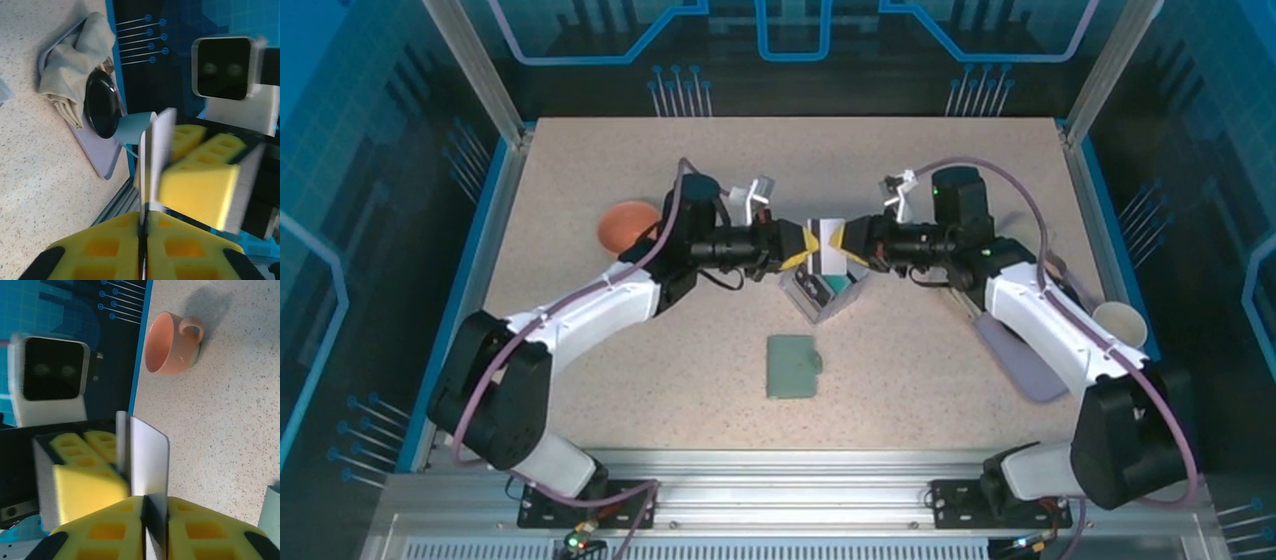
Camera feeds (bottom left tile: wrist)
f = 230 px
fingers-to-card located at column 149, row 456 vertical offset, gripper frame - 2.4 cm up
camera range to the card located at column 149, row 456 - 8.3 cm
